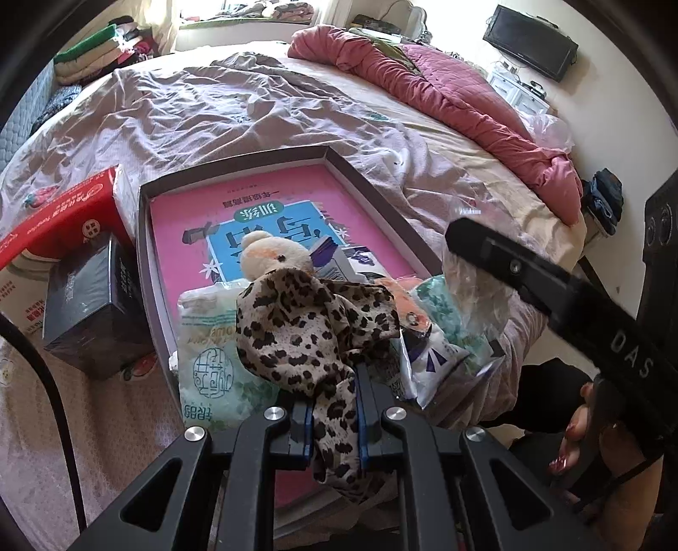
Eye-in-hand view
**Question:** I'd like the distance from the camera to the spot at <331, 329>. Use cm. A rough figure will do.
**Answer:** 11 centimetres

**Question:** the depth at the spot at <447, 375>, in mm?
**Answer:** 130 millimetres

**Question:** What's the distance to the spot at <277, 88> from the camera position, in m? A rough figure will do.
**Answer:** 0.44 metres

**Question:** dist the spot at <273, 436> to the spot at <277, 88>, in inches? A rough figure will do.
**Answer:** 25 inches

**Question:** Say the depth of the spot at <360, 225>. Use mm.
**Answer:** 259 millimetres

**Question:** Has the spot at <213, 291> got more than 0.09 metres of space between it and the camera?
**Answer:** yes

